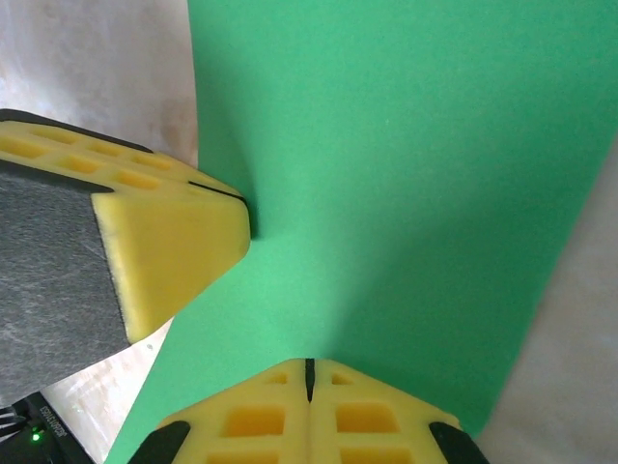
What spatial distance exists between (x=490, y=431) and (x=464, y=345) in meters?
0.02

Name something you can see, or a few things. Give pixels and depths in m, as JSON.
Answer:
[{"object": "sheet", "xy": [406, 174], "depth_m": 0.076}]

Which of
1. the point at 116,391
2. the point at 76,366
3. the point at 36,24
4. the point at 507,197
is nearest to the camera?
the point at 507,197

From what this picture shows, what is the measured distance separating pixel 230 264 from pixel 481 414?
6.9cm

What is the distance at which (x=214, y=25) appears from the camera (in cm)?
9.6

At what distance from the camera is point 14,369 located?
0.08 meters

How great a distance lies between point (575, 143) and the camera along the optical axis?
57mm

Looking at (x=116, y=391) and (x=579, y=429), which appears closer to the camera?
(x=579, y=429)

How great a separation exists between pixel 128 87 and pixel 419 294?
4.53 inches

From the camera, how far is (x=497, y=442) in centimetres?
7.9

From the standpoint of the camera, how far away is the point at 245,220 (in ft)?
0.34

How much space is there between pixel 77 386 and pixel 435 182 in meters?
0.30

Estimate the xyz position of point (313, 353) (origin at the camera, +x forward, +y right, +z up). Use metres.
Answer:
(0.106, 0.001, -0.033)

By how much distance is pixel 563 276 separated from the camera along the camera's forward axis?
6.3cm

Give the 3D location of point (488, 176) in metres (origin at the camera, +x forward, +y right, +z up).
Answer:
(0.066, 0.031, 0.010)

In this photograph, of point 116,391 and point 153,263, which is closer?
point 153,263

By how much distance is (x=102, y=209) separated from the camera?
73mm

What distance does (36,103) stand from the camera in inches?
7.05
